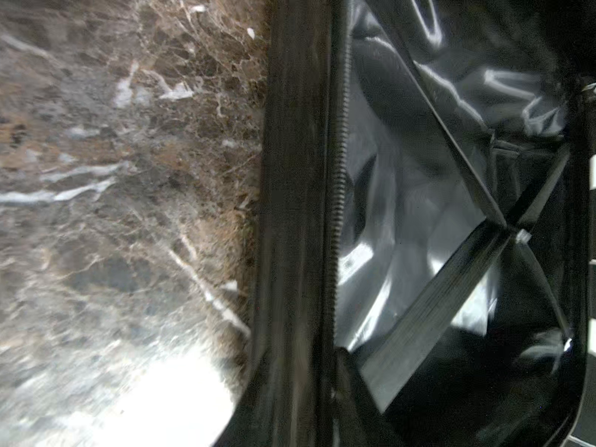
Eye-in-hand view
Pixel (37, 288) sits 12.7cm from the camera.
Measured in 3D, the distance from pixel (179, 291) to pixel (124, 241) is 4.2cm.
Relative to the camera, pixel (179, 291) sits at a depth of 16.0cm.
The z-distance from the camera to pixel (143, 51) is 14.7cm.
